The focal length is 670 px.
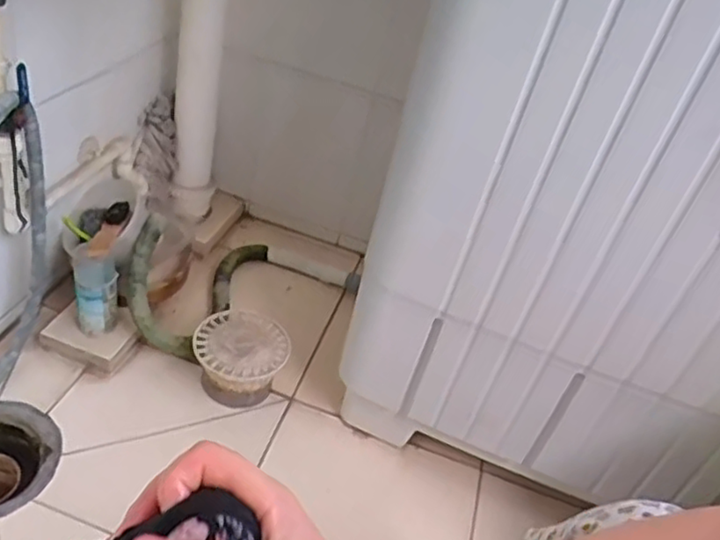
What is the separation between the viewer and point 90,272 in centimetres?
94.8

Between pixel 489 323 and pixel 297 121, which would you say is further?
pixel 297 121

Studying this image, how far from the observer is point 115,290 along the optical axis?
1006 mm

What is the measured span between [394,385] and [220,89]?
26.27 inches

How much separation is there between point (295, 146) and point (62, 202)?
48.5cm

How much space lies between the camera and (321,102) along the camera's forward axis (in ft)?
4.167

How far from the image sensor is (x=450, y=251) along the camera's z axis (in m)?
0.768

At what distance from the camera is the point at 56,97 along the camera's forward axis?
942 millimetres

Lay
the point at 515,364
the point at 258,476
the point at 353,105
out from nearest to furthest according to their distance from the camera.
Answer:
the point at 258,476
the point at 515,364
the point at 353,105

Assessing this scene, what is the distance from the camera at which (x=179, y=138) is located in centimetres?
123.5

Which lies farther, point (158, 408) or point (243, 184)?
point (243, 184)

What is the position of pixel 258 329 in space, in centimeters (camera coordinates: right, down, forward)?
(-15.8, 9.2, 102.8)

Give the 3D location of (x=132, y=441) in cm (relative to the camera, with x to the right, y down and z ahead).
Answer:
(-31.8, 23.9, 91.9)

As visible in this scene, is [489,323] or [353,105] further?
[353,105]

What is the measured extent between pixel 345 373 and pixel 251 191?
0.607 metres

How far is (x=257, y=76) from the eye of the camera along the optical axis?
123.8 cm

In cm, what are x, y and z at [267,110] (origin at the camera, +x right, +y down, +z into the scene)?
(-17.9, -30.9, 129.1)

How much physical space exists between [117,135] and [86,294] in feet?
1.041

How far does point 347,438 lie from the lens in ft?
3.348

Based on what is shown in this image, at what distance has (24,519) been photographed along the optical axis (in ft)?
2.592

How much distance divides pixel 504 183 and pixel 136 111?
0.790 metres

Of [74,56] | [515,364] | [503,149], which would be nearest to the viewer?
[503,149]

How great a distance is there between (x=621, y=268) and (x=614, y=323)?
0.248ft
